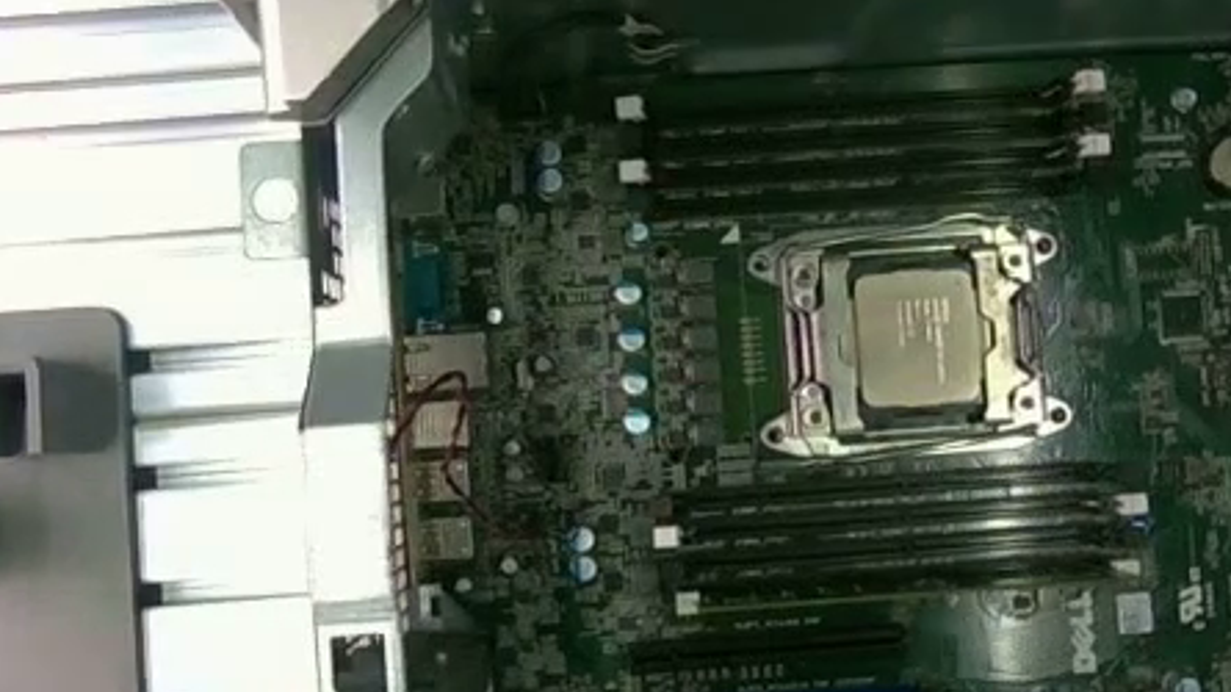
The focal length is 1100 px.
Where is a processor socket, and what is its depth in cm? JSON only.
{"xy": [911, 325], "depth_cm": 35.3}
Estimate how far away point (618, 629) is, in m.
0.35
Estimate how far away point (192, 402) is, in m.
0.37
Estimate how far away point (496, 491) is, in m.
0.35
